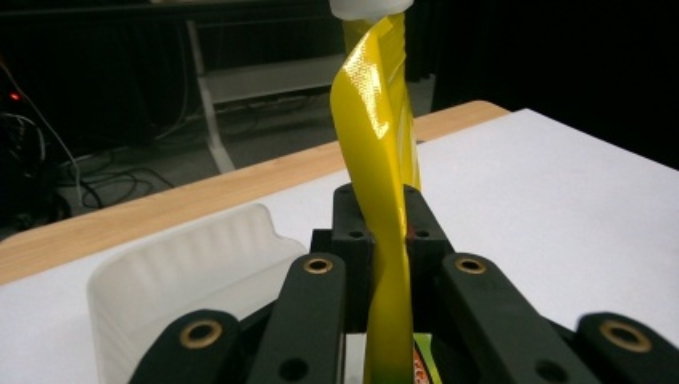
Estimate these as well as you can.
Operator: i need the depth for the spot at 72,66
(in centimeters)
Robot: Approximately 136.4 cm.
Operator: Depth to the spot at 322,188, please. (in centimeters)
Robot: Approximately 43.6 cm.
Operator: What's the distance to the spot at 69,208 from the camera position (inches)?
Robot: Approximately 54.7 in.
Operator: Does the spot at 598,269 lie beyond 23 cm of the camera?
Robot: Yep.
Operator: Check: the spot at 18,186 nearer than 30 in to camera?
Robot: Nope.
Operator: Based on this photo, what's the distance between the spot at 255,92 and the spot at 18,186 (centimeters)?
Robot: Approximately 95.8 cm.
